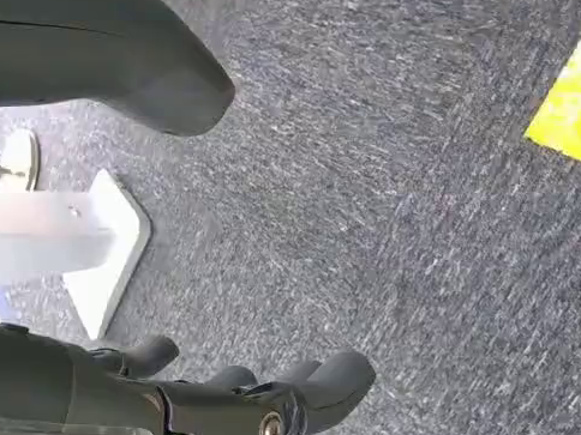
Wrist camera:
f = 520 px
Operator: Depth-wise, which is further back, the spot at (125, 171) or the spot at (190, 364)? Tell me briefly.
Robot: the spot at (125, 171)
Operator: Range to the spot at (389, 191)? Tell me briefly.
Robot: Approximately 70.4 cm.
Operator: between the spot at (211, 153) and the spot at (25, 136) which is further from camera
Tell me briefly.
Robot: the spot at (25, 136)
